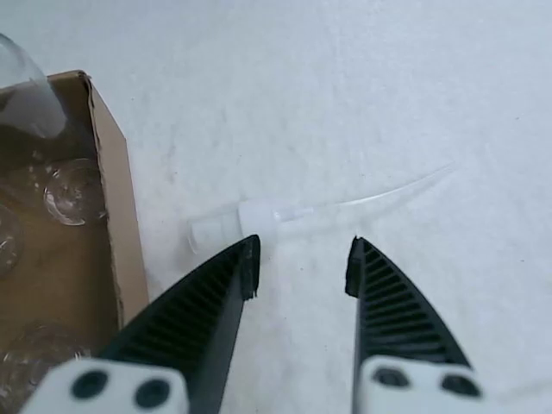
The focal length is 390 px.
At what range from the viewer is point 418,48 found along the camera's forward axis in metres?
0.273

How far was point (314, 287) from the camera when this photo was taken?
194 mm

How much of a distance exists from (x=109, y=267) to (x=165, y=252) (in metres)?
0.028

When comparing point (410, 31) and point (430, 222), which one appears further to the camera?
point (410, 31)

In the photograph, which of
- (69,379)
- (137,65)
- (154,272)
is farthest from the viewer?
(137,65)

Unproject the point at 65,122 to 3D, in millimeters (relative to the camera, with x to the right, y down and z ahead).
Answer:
(-96, -38, 172)

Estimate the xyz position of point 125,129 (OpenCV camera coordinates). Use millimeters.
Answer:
(-96, -47, 237)

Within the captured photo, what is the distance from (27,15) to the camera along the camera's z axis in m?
0.279

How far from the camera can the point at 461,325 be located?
187 millimetres

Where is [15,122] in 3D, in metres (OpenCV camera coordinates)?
(-0.105, -0.033, 0.152)

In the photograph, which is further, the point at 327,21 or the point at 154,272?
the point at 327,21

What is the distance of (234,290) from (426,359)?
0.178 ft

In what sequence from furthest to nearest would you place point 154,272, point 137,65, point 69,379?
point 137,65
point 154,272
point 69,379

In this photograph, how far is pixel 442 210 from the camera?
214 millimetres

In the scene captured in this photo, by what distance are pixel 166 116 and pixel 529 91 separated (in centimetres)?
23.4

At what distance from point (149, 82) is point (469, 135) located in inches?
8.05

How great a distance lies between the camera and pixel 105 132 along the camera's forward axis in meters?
0.183

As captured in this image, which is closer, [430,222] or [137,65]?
[430,222]

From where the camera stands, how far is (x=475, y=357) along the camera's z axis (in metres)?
0.180

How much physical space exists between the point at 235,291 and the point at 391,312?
0.147 ft

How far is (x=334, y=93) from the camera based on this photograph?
0.828ft

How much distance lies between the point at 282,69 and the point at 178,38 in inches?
3.06

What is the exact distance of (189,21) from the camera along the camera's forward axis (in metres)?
0.280
